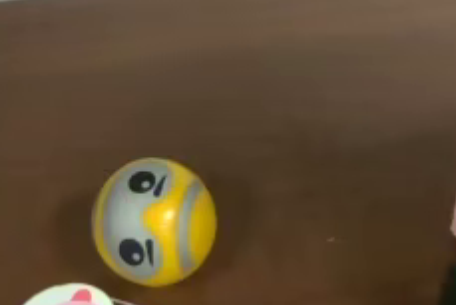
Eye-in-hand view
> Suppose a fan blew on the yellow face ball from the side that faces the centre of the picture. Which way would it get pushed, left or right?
Left
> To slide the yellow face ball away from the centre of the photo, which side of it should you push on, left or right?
Right
